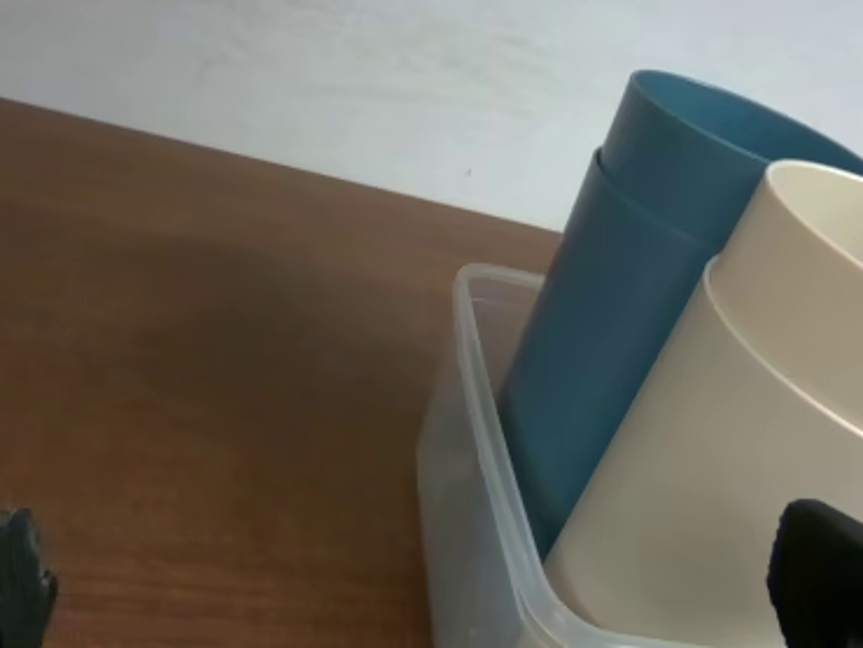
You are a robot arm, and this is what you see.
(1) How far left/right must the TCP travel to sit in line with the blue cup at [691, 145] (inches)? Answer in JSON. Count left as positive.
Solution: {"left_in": -3.2}
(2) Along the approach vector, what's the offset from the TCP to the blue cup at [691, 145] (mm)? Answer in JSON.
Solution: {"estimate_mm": 145}
